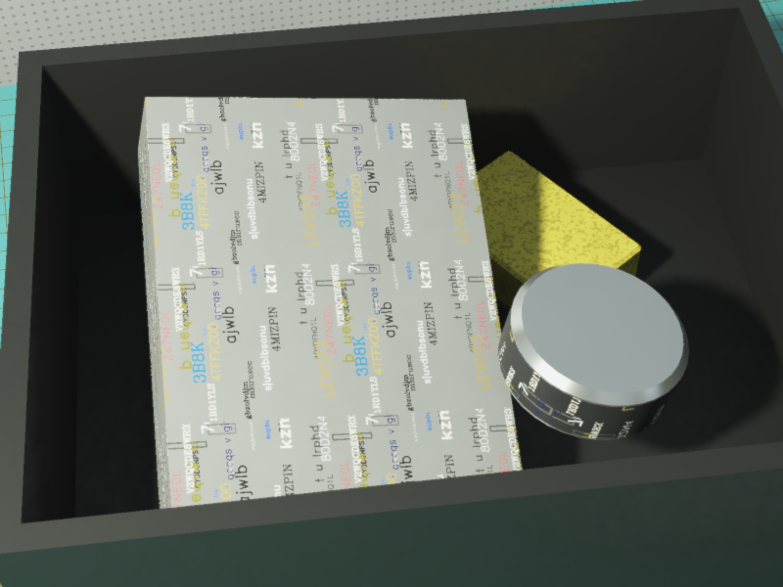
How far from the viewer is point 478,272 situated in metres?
0.688

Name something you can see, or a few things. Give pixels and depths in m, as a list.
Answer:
- can [592,350]: 0.640 m

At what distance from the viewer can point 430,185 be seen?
0.700 m

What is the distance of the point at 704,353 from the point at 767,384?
3.7cm

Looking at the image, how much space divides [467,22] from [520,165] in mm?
91

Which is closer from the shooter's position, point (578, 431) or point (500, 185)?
point (578, 431)

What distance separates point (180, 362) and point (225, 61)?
19.3 centimetres

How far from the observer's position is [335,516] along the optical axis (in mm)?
569

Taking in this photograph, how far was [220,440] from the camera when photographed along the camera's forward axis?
24.71 inches

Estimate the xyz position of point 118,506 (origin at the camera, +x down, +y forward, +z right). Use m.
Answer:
(0.107, 0.706, -0.136)

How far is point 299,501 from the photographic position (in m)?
0.574

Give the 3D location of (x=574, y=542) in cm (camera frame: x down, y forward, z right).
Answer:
(10.8, 61.1, 7.9)

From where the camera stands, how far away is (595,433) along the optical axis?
2.109 feet

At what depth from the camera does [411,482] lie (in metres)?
0.579

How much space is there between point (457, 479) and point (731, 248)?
30.6cm

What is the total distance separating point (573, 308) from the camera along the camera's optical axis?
65.5 cm

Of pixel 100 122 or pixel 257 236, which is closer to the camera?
pixel 257 236

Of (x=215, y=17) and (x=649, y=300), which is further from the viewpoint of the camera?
(x=215, y=17)
